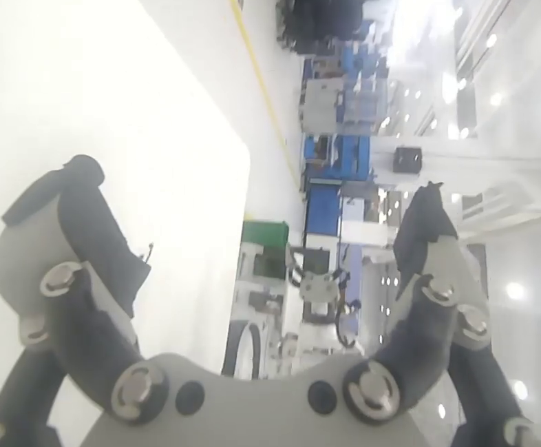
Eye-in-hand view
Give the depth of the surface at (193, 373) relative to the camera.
0.07m
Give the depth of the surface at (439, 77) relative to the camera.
5.74m
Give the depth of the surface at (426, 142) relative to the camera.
5.29m
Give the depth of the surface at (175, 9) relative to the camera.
1.56m
